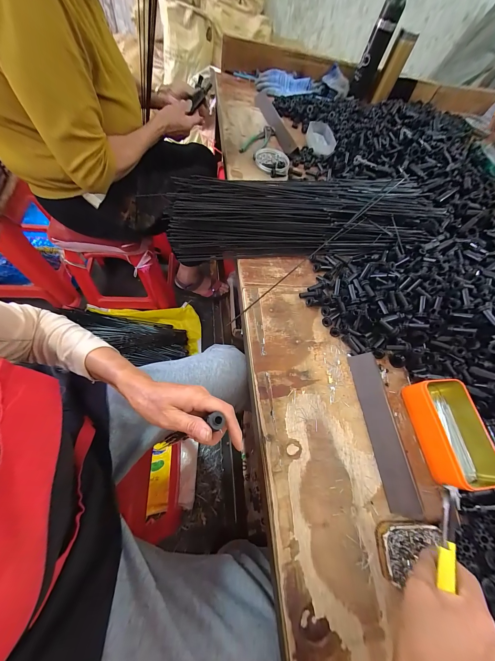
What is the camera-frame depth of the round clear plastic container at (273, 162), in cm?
63.0
